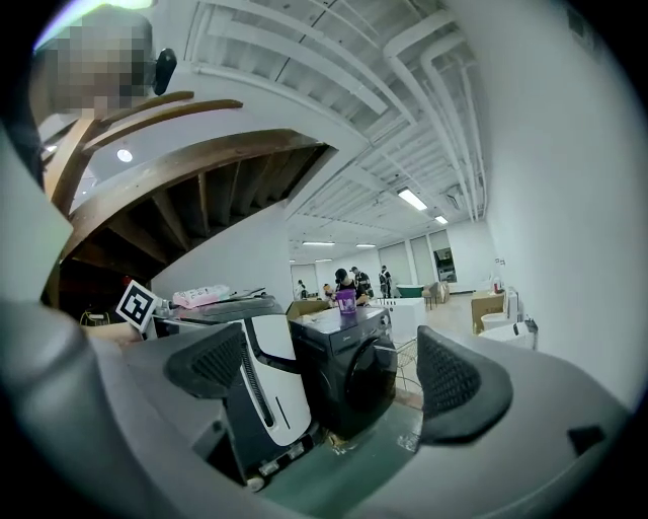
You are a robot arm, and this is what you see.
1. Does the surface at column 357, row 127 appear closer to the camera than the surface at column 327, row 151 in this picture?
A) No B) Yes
B
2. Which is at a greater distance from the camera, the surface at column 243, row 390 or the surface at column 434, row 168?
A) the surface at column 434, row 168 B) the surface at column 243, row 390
A
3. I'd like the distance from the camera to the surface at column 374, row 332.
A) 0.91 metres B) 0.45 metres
A
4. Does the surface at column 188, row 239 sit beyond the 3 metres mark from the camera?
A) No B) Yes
A
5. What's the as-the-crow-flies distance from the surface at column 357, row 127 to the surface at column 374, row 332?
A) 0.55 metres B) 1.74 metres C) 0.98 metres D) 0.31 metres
B
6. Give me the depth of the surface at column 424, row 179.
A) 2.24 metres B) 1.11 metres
A
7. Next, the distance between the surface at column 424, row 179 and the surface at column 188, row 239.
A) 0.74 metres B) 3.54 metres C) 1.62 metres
B
